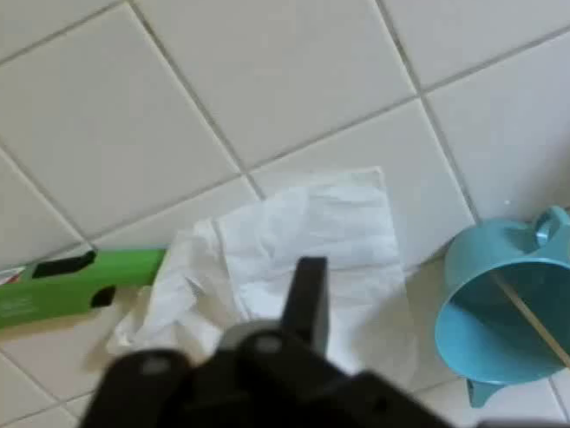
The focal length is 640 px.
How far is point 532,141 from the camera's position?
351 millimetres

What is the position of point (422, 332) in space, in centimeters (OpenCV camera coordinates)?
(9.6, 8.3, 43.6)

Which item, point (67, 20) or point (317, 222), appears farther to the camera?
point (317, 222)

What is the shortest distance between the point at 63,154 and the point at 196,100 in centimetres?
8.4

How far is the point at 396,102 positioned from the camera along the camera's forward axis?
34.6 centimetres

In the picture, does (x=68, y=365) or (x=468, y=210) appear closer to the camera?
(x=468, y=210)

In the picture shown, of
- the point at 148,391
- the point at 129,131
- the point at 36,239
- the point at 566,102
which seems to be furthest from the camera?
the point at 36,239

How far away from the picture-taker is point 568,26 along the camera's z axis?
31.3 cm

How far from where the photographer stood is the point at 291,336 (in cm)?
12.1

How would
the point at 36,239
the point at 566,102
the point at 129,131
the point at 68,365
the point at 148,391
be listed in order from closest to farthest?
1. the point at 148,391
2. the point at 566,102
3. the point at 129,131
4. the point at 36,239
5. the point at 68,365

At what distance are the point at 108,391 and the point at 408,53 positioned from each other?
266 mm

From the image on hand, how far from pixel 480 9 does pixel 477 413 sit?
12.64 inches

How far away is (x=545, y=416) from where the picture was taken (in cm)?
48.4

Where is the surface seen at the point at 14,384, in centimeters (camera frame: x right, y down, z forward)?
(-19.0, 12.1, 49.1)

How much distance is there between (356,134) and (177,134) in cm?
9.9

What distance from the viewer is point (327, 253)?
1.283 ft

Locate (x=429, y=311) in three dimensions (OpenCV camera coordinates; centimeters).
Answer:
(9.8, 6.6, 42.5)

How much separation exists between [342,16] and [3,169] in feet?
0.694

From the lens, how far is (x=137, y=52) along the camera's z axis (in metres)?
0.343

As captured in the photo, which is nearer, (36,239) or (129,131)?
(129,131)

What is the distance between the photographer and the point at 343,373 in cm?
10.1

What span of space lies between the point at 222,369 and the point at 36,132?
293mm

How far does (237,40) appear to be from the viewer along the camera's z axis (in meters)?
0.334
